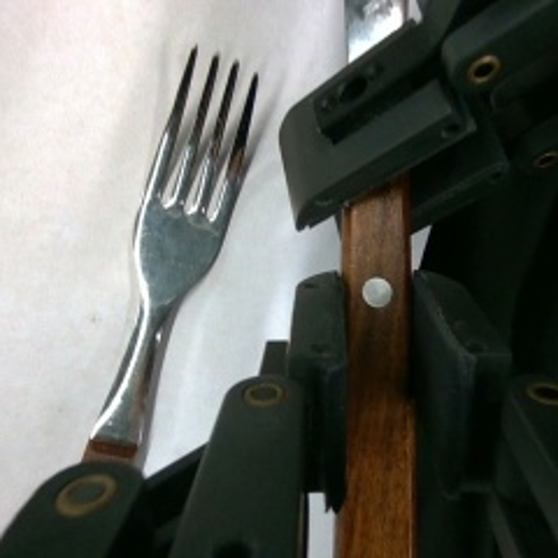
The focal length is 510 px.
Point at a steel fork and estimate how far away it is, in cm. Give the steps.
Pixel: (184, 215)
Opposite edges: (132, 252), (203, 274)
Span in the image = √((203 − 132)² + (274 − 252)²) = 74 px
Actual span ≈ 2.0 cm
Distance = focal length × actual span / span in the image = 510 × 2.0 / 74 = 13.8 cm
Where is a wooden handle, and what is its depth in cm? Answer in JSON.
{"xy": [373, 533], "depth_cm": 8.5}
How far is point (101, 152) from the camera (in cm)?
13.8
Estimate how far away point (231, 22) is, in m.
0.15
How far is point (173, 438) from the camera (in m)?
0.14
